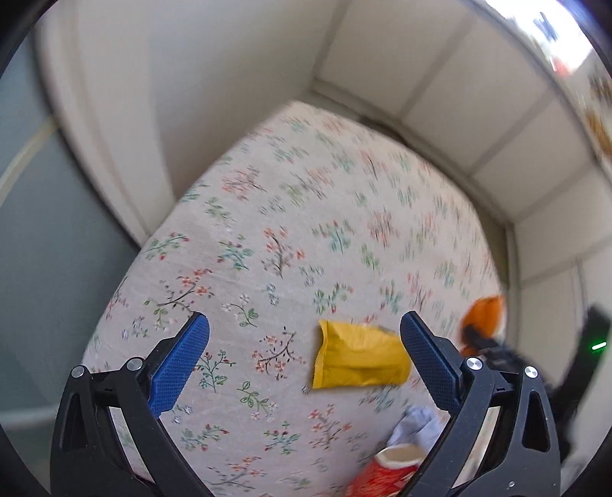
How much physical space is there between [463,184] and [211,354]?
3.821 ft

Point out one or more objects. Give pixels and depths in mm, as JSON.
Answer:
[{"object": "yellow packet", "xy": [358, 359], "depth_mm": 230}]

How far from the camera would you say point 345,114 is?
871 mm

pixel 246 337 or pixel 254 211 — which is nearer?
pixel 246 337

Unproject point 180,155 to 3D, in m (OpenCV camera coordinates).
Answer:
(-0.249, -0.187, 0.396)

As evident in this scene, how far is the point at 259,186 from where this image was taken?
0.974ft

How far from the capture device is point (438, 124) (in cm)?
74.0

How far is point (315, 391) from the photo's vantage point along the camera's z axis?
221 millimetres

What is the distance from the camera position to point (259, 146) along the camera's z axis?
0.325 m

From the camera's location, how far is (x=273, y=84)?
55.6 cm

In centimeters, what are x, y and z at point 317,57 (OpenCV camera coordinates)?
(4.4, -73.8, 68.5)

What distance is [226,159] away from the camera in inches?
11.94

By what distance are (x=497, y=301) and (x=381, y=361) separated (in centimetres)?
14.4

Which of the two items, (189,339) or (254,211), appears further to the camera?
(254,211)

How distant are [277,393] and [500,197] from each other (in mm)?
1206

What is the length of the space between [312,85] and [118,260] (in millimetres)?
1003

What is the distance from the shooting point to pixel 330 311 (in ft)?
0.856

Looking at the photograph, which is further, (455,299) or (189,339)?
(455,299)
